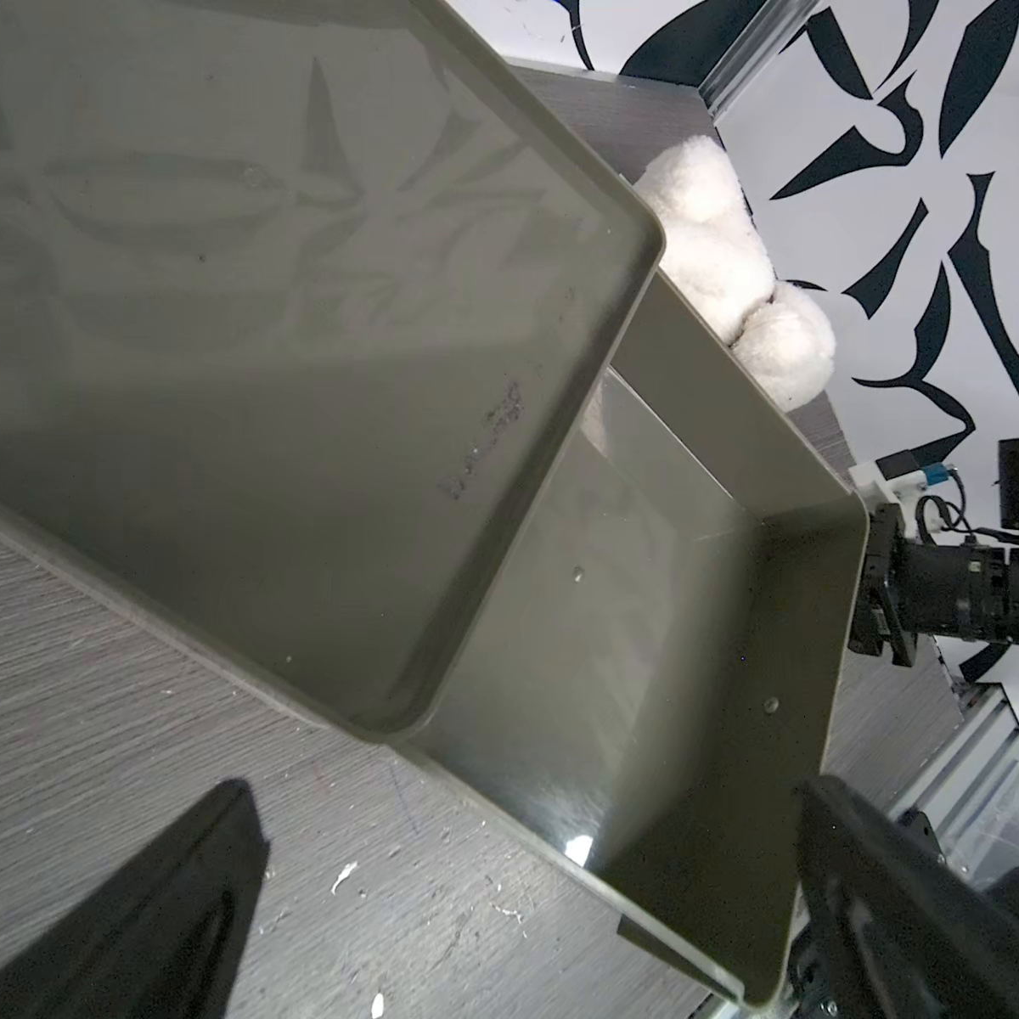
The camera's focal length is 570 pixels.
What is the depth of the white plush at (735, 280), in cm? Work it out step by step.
Physical size ≈ 22.0 cm
Opposite edges: (659, 155), (809, 400)
Size in the image = √((809 - 659)² + (400 - 155)²) = 287 px
Distance = focal length × physical size / size in the image = 570 × 22.0 / 287 = 43.7 cm
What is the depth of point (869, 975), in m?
0.079
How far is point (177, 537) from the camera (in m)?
0.122
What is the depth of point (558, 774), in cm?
21.9
